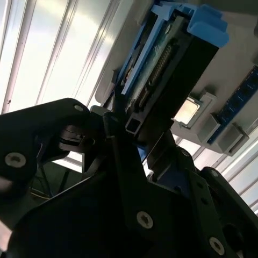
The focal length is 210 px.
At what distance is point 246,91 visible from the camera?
24.9 cm

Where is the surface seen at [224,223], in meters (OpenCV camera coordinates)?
(0.042, 0.042, 0.094)

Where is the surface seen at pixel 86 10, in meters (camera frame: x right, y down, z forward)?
(-0.046, -0.128, 0.226)

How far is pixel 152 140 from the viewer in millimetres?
118

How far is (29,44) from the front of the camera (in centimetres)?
24.5

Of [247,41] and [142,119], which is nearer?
[142,119]

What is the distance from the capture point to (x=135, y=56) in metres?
0.186

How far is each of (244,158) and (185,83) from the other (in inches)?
11.28

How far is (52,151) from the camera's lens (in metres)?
0.098

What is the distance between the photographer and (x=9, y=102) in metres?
0.286

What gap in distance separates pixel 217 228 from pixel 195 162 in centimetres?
27.5

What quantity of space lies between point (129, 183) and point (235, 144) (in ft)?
0.833

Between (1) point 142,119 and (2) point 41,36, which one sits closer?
(1) point 142,119

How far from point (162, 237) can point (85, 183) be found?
0.031 m

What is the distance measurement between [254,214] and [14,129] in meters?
0.108

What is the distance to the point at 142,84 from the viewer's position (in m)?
0.116

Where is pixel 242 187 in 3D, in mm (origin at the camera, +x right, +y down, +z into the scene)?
(193, 101, 367)

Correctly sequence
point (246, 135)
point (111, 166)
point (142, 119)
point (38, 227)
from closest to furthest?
1. point (38, 227)
2. point (111, 166)
3. point (142, 119)
4. point (246, 135)

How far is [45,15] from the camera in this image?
0.228 meters

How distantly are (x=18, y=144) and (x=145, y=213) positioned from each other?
1.91 inches

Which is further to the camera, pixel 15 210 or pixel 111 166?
pixel 111 166

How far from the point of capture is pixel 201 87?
262 mm

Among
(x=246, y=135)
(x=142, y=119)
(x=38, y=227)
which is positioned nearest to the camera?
(x=38, y=227)
